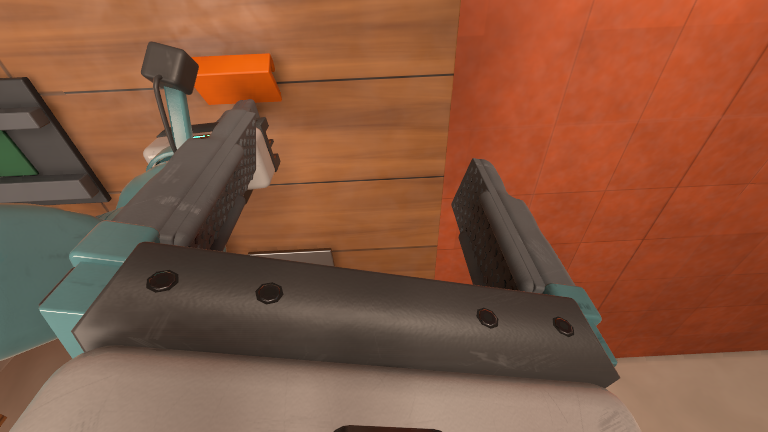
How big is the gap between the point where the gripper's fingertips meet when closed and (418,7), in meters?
0.272

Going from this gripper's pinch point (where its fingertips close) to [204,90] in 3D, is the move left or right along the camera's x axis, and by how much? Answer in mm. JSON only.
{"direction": "left", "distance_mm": 194}

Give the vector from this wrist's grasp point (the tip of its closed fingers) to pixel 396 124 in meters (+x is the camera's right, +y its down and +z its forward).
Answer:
(0.025, -0.093, 0.269)

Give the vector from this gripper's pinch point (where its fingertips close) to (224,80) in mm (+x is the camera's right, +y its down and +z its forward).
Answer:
(-165, -124, 208)

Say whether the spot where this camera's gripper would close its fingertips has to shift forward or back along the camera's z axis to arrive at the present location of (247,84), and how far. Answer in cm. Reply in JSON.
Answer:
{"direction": "forward", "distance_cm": 21.5}

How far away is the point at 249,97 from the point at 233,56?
45 mm

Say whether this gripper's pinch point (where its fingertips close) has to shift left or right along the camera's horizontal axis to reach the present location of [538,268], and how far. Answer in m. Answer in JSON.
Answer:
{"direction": "right", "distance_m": 0.056}

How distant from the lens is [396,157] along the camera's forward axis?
45.0cm

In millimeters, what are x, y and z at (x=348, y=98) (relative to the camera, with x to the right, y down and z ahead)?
(-43, -142, 397)

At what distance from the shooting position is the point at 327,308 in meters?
0.060

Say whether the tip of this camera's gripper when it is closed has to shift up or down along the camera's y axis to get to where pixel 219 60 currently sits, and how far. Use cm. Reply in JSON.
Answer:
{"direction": "up", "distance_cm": 14.4}

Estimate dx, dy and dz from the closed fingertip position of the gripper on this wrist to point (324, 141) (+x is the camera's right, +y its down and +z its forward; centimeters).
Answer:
(-6.9, -7.3, 28.0)

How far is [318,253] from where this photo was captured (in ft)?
1.809

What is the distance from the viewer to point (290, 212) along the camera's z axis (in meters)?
0.504

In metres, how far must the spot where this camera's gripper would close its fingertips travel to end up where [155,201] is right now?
0.086

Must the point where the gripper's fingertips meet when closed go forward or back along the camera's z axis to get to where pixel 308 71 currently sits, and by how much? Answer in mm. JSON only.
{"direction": "forward", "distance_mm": 225}

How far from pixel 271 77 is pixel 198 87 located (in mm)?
85

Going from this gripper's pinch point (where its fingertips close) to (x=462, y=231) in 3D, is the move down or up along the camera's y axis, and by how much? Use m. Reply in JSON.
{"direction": "down", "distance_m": 0.031}

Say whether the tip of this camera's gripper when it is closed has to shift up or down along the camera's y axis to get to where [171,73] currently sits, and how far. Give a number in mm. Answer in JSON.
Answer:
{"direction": "up", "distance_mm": 68}

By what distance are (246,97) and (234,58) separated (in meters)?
0.044
